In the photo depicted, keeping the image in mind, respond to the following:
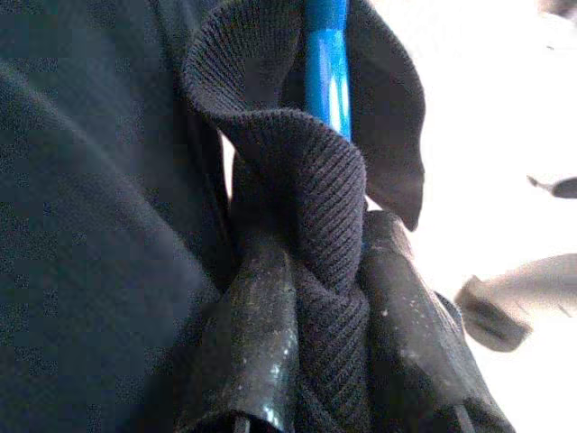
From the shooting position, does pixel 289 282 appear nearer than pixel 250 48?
Yes

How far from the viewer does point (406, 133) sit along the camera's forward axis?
0.115m

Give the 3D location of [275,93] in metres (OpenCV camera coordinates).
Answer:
(-0.004, -0.033, 0.096)

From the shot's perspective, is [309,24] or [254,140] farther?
[309,24]

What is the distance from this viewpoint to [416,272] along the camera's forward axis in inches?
2.62

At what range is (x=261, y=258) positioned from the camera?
0.221ft

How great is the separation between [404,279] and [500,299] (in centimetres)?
33.1

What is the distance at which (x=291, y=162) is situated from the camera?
0.067 m

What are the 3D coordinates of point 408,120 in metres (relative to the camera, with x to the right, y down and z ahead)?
(0.037, -0.030, 0.111)

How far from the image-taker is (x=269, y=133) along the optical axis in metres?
0.063

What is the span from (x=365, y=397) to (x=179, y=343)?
0.119ft

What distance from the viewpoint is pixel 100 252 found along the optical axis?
0.062m

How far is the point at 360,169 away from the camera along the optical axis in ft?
0.205

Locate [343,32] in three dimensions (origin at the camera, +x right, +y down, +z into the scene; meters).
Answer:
(0.014, -0.047, 0.091)

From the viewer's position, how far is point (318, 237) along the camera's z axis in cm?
6.4

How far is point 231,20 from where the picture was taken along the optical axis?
7.8 cm

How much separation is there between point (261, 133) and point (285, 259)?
0.92 inches

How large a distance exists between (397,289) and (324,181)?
2.2 centimetres

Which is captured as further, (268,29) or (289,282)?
(268,29)

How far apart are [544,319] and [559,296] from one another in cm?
3.5

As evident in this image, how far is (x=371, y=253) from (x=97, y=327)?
0.052m
